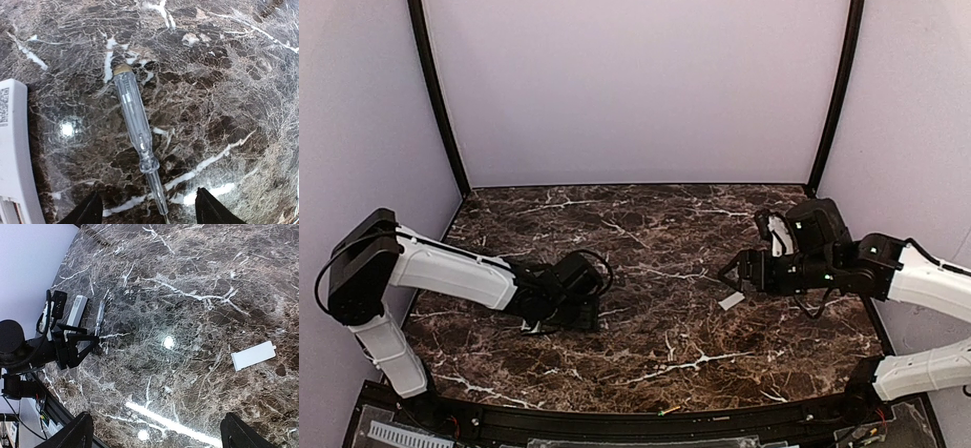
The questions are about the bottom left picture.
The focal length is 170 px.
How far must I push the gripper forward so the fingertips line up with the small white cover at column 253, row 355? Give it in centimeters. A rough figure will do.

about 12 cm

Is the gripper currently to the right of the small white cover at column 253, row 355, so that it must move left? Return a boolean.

false

